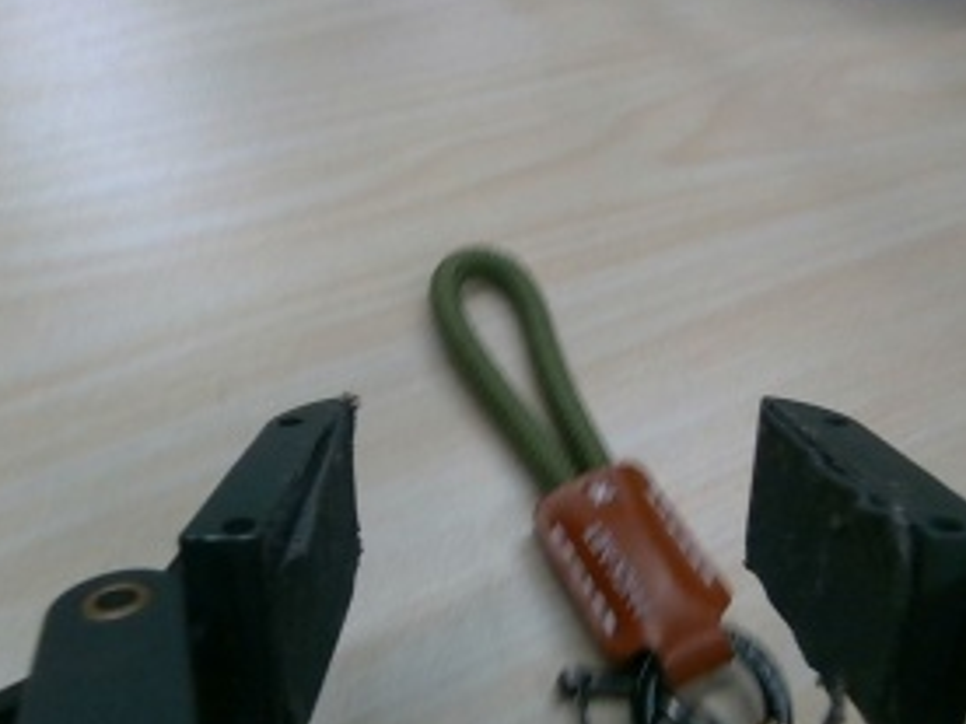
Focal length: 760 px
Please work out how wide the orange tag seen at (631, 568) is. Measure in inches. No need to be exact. 1
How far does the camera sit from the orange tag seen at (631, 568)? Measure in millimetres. 127
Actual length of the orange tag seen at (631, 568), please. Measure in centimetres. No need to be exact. 4
